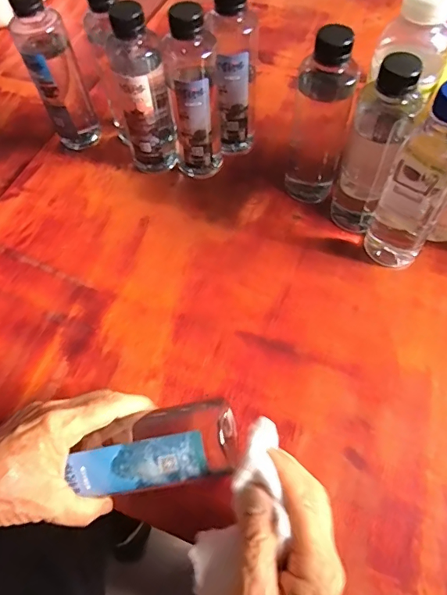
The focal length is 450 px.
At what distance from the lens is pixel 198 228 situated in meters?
0.497

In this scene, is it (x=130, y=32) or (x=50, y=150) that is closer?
(x=130, y=32)

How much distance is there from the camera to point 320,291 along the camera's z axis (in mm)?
449

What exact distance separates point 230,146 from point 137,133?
12.1cm

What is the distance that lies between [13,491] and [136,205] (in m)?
0.330

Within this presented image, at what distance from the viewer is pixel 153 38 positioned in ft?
1.451

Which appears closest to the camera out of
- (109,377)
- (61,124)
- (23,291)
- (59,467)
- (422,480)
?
(59,467)

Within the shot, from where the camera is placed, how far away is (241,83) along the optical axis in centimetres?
47.5

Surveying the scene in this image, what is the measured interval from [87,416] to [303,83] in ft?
1.143

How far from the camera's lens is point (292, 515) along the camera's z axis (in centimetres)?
26.1

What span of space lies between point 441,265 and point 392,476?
0.721ft

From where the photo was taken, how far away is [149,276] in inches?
18.35

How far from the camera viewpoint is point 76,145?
581 millimetres

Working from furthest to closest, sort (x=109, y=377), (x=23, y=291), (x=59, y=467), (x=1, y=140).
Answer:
(x=1, y=140) → (x=23, y=291) → (x=109, y=377) → (x=59, y=467)

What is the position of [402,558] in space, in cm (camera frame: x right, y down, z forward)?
(13.3, 19.3, 33.2)

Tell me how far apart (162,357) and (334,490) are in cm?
18.7

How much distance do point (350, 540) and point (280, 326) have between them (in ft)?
0.613

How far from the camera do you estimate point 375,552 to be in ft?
1.105

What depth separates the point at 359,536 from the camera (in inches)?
13.51

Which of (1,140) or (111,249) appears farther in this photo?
(1,140)

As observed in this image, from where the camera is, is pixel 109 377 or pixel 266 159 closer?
pixel 109 377

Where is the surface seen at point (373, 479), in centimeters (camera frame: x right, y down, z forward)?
(12.0, 14.7, 36.1)

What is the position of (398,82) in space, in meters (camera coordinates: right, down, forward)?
(0.137, -0.168, 0.351)
